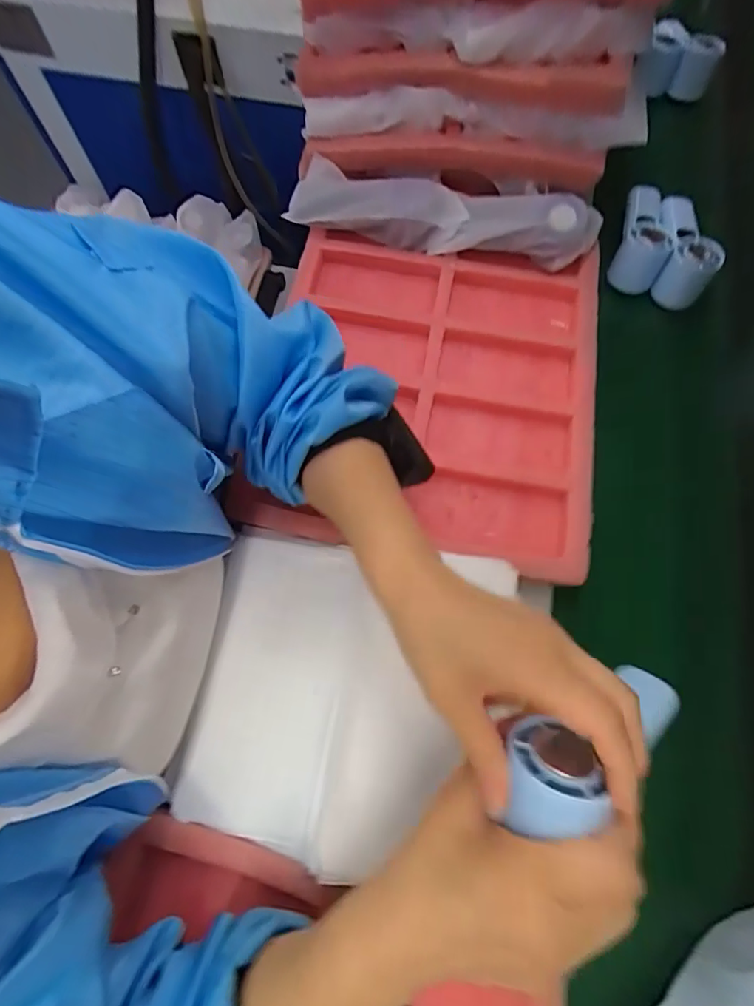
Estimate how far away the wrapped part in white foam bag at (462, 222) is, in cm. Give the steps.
Edge pixels: (293, 193), (598, 238)
Physical size ≈ 35.1 cm
Apparent size = √((598 - 293)² + (238 - 193)²) = 308 px
Focal length ≈ 480 px
Distance from the camera = focal length × physical size / apparent size = 480 × 35.1 / 308 = 54.7 cm
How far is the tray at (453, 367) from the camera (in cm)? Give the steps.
Edge pixels: (229, 486), (591, 486)
Physical size ≈ 38.1 cm
Apparent size = 591 - 229 = 362 px
Distance from the camera = focal length × physical size / apparent size = 480 × 38.1 / 362 = 50.5 cm
